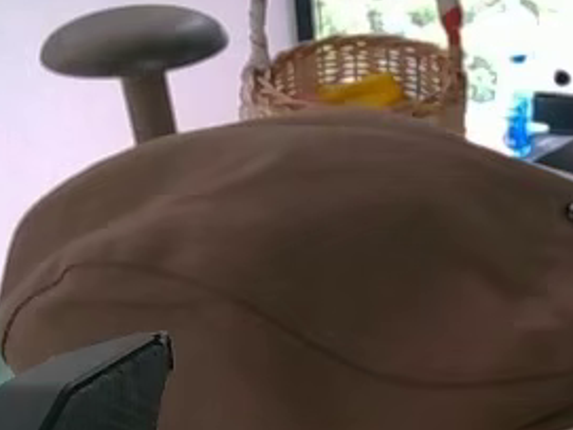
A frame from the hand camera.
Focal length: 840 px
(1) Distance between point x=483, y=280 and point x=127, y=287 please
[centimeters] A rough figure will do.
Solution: 10 cm.
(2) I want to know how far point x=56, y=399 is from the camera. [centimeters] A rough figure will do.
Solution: 8 cm.
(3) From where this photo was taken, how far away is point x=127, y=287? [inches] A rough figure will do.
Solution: 9 in.
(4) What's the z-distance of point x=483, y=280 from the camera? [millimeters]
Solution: 247 mm.
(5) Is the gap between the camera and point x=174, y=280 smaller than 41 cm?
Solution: Yes.
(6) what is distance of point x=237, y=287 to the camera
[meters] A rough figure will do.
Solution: 0.23 m.
